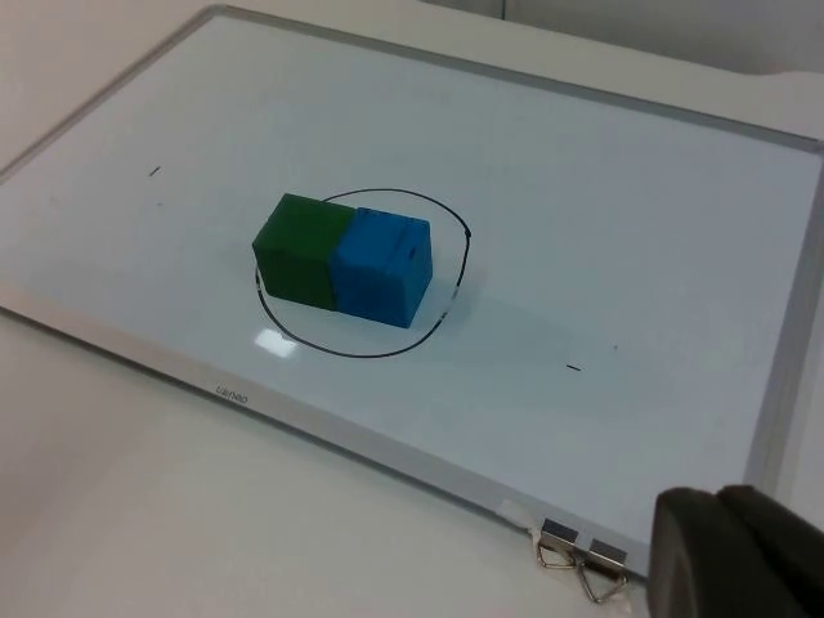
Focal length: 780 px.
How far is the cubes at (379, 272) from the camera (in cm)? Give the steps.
Physical size ≈ 6.5 cm
Endpoints: (368, 318), (394, 216)
Size in pixels = √((394 − 368)² + (318 − 216)²) = 105 px
Distance = focal length × physical size ÷ size in pixels = 780 × 6.5 ÷ 105 = 48.3 cm
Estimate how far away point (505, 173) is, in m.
0.587
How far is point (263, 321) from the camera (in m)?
0.500
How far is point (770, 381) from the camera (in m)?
0.457
